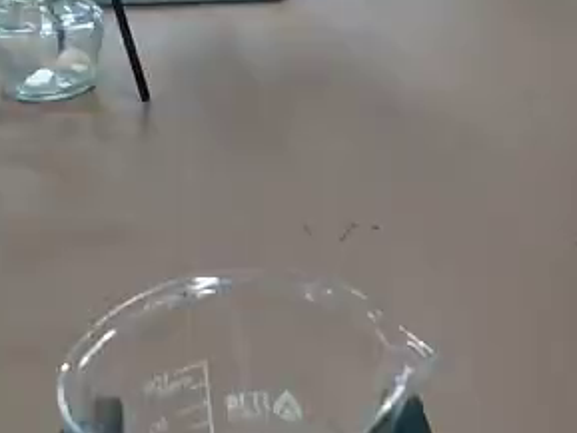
**Okay, the spot at pixel (114, 126) versus the spot at pixel (308, 4): which one's closer to the camera?**
The spot at pixel (114, 126).

**Along the viewing direction, how far away is the spot at pixel (70, 288)? Measure in cm.**
28.9 centimetres.

**From where this photo was taken, how far away is the spot at pixel (276, 140)? Measure in cm.**
41.1 centimetres.

**Tell me the distance from the viewpoint to the spot at pixel (192, 346). Measure in cm.**
18.1 centimetres.

**Find the distance between the spot at pixel (562, 334) and the camera. Measure in cm.**
26.0 centimetres.

**Let me know the depth of the spot at pixel (198, 104). Measure in cm.**
46.0 centimetres.

